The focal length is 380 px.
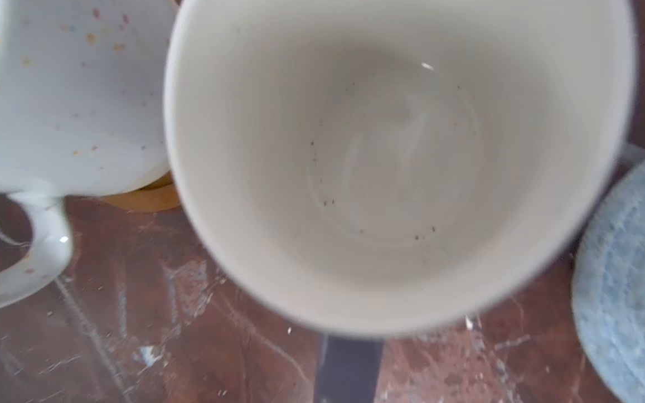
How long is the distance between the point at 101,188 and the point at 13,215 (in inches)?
4.48

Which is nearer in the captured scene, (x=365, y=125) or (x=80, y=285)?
(x=365, y=125)

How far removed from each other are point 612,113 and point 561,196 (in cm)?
1.4

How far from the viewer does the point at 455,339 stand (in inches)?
6.11

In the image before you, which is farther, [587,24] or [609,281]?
[609,281]

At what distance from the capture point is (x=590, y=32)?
68 millimetres

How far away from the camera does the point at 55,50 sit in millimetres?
92

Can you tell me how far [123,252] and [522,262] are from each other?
188 millimetres

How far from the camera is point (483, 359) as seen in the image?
0.152 m

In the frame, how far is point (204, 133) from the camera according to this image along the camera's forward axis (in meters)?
0.086

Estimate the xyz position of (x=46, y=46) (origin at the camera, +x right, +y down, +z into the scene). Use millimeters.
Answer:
(-64, -33, 90)

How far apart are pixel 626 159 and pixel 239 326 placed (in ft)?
0.565

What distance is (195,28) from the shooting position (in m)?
0.082

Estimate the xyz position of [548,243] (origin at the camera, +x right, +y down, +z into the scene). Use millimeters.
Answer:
(39, 7, 65)

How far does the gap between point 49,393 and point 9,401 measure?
0.030 m

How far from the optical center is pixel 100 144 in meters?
0.117

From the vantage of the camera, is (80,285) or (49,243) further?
(80,285)

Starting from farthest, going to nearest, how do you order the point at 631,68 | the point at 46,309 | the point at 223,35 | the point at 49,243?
the point at 46,309, the point at 49,243, the point at 223,35, the point at 631,68

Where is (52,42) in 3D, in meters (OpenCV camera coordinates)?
(-0.063, -0.035, 0.091)

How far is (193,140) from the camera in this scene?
83mm

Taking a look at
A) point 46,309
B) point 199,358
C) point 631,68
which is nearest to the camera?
point 631,68

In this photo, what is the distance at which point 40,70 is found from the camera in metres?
0.090

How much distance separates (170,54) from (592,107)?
8.1 cm
